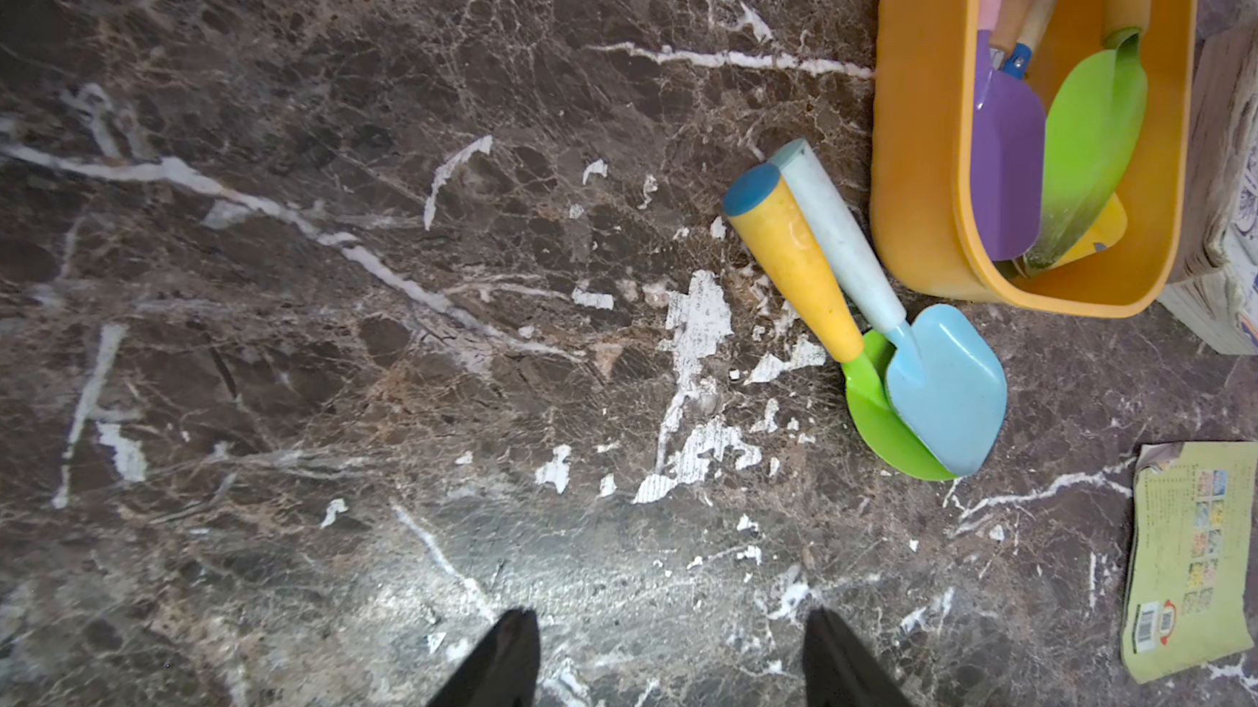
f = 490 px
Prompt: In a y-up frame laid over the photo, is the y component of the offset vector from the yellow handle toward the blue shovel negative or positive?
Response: Negative

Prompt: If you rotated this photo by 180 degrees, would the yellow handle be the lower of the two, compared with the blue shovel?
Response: Yes

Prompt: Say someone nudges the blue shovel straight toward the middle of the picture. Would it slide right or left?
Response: Left

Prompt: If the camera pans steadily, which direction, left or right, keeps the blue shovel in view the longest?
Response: Right

